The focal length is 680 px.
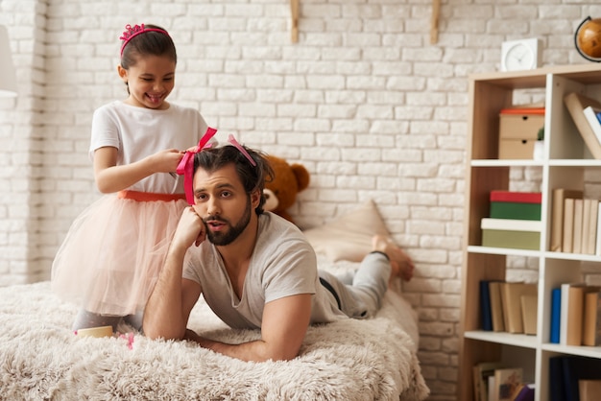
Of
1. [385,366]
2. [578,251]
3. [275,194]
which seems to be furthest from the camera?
[275,194]

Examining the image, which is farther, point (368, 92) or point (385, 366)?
point (368, 92)

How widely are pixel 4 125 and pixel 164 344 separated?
2331 millimetres

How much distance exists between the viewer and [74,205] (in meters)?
3.74

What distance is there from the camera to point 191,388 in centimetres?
157

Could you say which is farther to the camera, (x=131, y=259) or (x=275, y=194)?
(x=275, y=194)

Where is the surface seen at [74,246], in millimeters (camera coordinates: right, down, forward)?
(-667, 135, 2016)

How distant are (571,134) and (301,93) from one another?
1.37m

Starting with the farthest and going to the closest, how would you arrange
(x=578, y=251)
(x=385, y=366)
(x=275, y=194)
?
(x=275, y=194), (x=578, y=251), (x=385, y=366)

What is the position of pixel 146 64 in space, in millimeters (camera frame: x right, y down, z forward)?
(-443, -390, 1963)

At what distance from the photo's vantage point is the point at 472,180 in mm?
2971

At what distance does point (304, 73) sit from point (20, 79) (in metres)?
1.50

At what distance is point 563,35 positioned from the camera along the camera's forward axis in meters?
3.33

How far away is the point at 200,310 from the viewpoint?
2.46m

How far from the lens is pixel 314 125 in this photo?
11.8ft

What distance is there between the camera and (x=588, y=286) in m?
2.79

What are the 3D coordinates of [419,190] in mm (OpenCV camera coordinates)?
(609, -52, 3508)

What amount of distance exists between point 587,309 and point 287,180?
58.5 inches

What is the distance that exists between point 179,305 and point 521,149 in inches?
68.8

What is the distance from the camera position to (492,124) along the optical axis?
3.07 m

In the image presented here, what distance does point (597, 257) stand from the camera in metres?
2.60

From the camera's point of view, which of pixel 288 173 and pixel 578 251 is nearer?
pixel 578 251

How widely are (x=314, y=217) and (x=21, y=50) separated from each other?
1.78m
